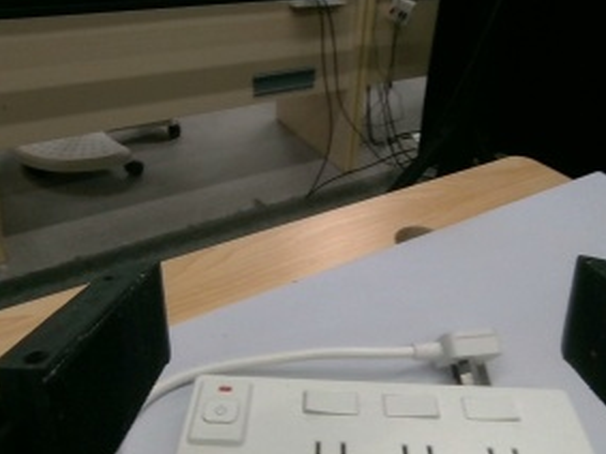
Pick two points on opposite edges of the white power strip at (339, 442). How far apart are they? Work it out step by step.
Physical size ~ 20.9 cm
Edges: (180, 442), (587, 442)
Apparent size = 587 - 180 = 407 px
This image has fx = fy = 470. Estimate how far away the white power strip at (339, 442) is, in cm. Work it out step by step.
Distance from the camera = focal length * physical size / apparent size = 470 * 20.9 / 407 = 24.1 cm
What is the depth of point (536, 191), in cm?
52.9
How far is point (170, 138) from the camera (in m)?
1.984
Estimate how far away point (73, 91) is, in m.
1.180
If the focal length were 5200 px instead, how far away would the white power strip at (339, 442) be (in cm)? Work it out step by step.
Distance from the camera = focal length * physical size / apparent size = 5200 * 20.9 / 407 = 267.0 cm
